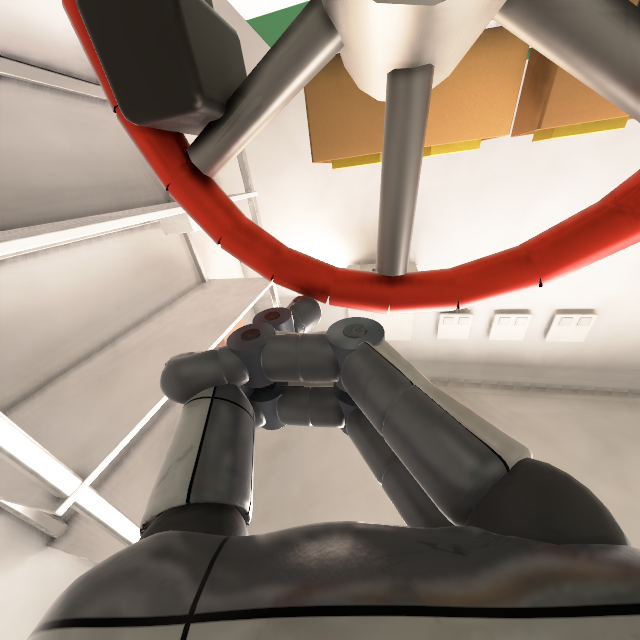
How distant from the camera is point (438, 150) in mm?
642

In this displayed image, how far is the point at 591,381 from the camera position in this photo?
181.6 centimetres

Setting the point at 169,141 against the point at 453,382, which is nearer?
the point at 169,141

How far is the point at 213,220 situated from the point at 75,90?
1.323 m

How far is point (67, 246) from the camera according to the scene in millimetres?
844

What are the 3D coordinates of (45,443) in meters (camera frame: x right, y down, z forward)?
(-0.671, 0.302, 0.590)

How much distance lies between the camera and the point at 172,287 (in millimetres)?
1276

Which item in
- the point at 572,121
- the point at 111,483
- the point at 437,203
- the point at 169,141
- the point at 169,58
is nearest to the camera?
the point at 169,58

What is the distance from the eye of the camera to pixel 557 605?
2.2cm

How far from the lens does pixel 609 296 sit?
1492 millimetres

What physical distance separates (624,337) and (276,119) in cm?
260.0

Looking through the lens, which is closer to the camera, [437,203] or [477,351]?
[437,203]

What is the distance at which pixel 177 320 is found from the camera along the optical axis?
1.082 meters

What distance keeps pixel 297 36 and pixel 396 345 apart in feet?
6.719

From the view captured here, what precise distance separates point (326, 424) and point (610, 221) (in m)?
0.129

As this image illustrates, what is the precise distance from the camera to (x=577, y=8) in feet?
0.222

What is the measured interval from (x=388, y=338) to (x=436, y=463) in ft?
6.426

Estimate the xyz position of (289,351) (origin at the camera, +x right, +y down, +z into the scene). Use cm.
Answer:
(-0.9, 0.9, 7.2)

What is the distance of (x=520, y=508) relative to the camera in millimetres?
33

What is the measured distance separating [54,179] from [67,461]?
0.893m

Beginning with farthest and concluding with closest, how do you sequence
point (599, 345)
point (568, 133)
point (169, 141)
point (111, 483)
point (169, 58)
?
1. point (599, 345)
2. point (111, 483)
3. point (568, 133)
4. point (169, 141)
5. point (169, 58)

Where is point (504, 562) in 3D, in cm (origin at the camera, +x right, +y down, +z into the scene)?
(2.1, 2.7, 2.7)
